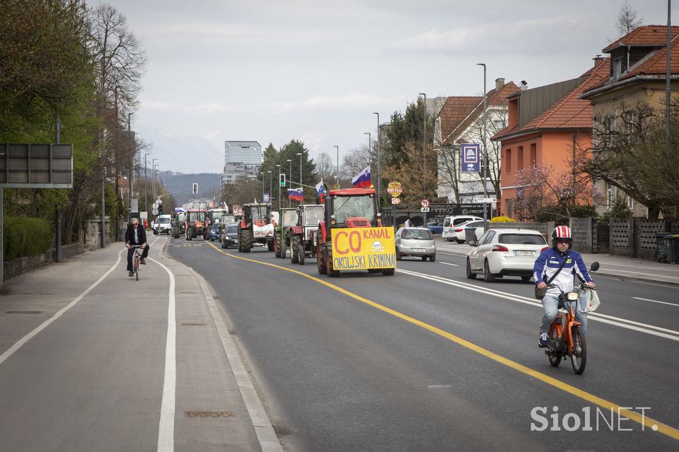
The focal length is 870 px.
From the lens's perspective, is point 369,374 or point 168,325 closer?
point 369,374

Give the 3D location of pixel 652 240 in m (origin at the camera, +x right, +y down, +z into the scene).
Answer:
(12.99, 0.62, 35.97)

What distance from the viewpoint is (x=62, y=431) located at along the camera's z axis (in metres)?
7.03

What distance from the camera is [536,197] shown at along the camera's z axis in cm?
5019

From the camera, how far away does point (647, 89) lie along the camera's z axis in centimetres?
4397

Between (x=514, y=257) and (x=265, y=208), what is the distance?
28533mm

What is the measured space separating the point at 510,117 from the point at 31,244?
139 feet

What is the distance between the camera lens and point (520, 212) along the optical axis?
52.4m

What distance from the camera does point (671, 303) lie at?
18.7 metres

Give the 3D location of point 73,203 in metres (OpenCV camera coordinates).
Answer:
(-13.44, -1.12, 43.78)

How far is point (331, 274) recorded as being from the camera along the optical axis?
88.8ft

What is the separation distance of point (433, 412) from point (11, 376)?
15.7 feet

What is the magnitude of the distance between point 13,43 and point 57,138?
42.7ft

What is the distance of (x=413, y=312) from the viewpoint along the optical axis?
16641 mm

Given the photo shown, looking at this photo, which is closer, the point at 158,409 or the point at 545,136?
the point at 158,409

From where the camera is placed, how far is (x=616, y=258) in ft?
123

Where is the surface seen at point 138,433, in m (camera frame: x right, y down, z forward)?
(-1.62, 1.66, 6.95)

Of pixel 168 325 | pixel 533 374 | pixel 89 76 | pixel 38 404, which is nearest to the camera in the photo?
pixel 38 404

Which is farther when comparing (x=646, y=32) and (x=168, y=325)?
(x=646, y=32)

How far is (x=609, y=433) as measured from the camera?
7121 millimetres

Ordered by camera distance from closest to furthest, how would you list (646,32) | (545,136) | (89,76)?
(89,76)
(646,32)
(545,136)

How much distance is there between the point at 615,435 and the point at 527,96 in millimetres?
58110

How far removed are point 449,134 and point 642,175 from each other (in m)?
46.6
